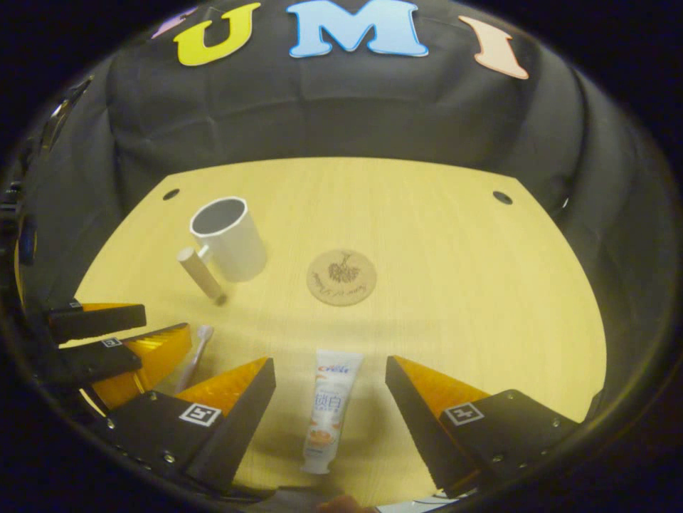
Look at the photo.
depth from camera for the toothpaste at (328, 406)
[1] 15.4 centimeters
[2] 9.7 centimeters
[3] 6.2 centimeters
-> 1
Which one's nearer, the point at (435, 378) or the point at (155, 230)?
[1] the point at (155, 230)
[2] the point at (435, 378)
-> 2
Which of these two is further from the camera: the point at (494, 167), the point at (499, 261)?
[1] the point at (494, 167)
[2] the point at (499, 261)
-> 1
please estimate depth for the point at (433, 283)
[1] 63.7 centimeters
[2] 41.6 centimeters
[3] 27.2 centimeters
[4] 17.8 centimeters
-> 3
